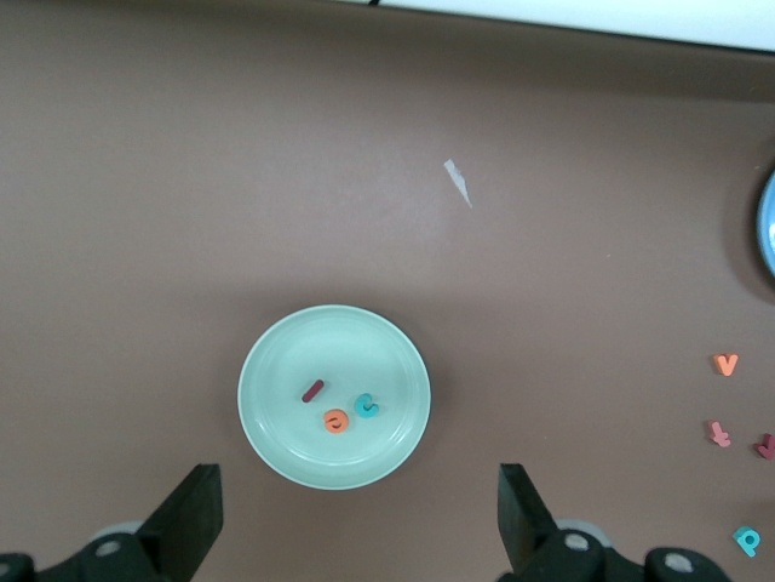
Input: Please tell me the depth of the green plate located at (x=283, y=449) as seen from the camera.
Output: About 20 inches
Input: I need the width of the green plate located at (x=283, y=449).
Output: About 8 inches
